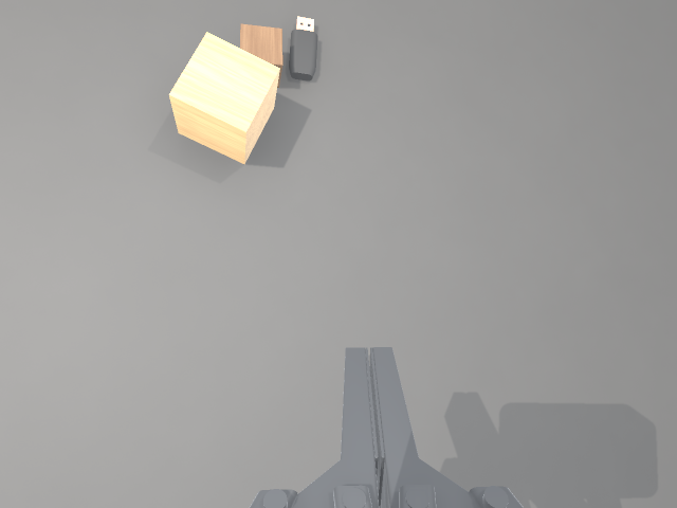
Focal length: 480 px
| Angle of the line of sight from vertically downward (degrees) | 17 degrees |
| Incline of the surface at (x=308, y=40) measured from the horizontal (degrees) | 2 degrees |
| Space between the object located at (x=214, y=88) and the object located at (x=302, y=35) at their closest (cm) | 2.5 cm |
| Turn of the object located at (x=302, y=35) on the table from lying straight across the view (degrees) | 87 degrees |
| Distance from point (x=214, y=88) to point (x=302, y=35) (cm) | 9.4 cm |
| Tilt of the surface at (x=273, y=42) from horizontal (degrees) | 0 degrees |
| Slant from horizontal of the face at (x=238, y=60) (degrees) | 0 degrees |
